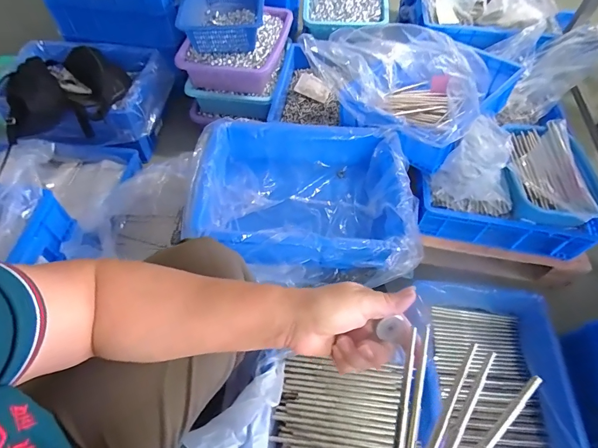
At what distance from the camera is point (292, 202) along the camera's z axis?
80.2cm

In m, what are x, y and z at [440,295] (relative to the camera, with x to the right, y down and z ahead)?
(0.344, 0.176, 0.868)

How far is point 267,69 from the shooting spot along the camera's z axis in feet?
3.308

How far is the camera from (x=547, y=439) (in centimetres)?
74.7

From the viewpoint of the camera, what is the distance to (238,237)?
0.646 m

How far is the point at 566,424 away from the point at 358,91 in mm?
864

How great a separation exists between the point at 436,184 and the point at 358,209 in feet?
0.673

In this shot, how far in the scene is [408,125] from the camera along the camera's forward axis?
805 mm

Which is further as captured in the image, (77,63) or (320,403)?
(77,63)

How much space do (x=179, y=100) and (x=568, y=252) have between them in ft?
3.961

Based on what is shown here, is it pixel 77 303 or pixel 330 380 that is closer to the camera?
pixel 77 303

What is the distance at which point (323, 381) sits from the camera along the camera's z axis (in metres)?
0.645

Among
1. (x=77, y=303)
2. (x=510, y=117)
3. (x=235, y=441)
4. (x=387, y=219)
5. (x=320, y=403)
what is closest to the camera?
(x=77, y=303)

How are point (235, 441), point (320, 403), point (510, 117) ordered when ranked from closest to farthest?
point (235, 441) → point (320, 403) → point (510, 117)

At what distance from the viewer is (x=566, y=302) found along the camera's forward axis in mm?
1114

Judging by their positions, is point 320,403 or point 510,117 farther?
point 510,117

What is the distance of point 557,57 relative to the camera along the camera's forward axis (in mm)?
1039

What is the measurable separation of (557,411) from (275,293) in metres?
0.774

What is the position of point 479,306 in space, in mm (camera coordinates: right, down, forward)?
(442, 202, 874)

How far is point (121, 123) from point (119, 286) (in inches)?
33.81

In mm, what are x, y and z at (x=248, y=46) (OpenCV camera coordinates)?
(-142, -499, 1001)

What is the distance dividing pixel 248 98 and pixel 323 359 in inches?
30.57

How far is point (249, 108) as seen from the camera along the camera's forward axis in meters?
1.092
